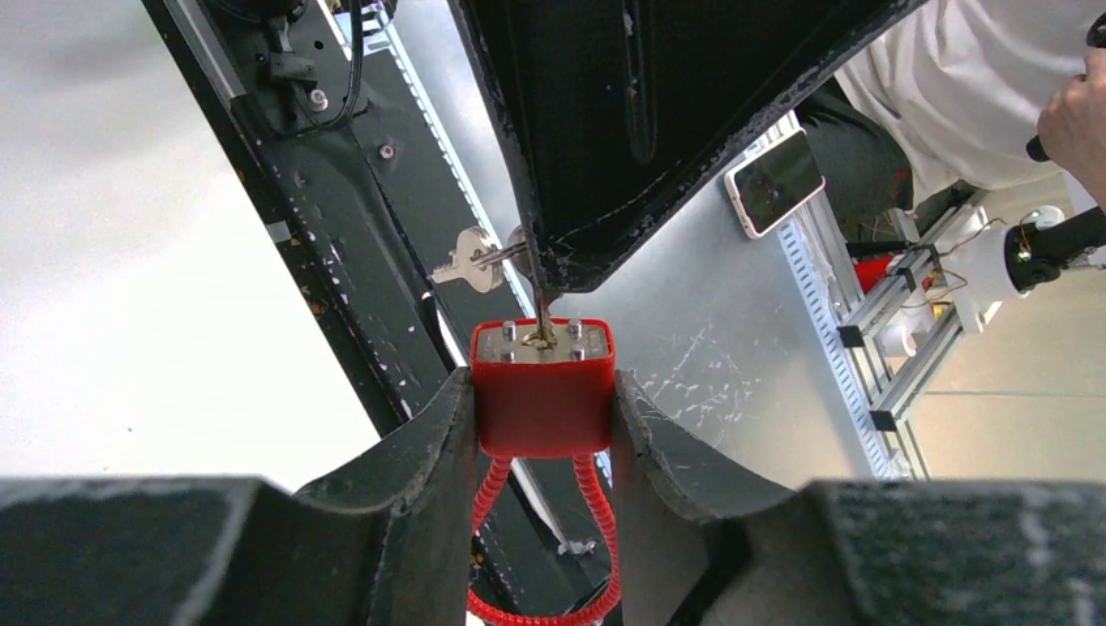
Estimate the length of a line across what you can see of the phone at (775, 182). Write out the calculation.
Actual size ≈ 7.6 cm
Edges: (760, 156), (792, 211)
Size in the image = √((792 − 760)² + (211 − 156)²) = 64 px
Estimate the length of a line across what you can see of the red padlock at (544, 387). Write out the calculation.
Actual size ≈ 3.2 cm
Edges: (475, 387), (613, 387)
Size in the image = 613 − 475 = 138 px
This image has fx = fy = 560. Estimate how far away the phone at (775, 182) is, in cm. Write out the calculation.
Depth = focal length × actual size / size in the image = 560 × 7.6 / 64 = 66.5 cm
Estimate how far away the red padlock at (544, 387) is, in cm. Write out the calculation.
Depth = focal length × actual size / size in the image = 560 × 3.2 / 138 = 13.0 cm
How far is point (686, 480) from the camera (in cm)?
7.7
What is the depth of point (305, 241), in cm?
37.4
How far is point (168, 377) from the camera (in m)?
0.325
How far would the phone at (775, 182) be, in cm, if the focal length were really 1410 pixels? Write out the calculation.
Depth = focal length × actual size / size in the image = 1410 × 7.6 / 64 = 167.4 cm
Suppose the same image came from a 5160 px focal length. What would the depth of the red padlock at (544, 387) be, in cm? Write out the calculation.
Depth = focal length × actual size / size in the image = 5160 × 3.2 / 138 = 119.7 cm
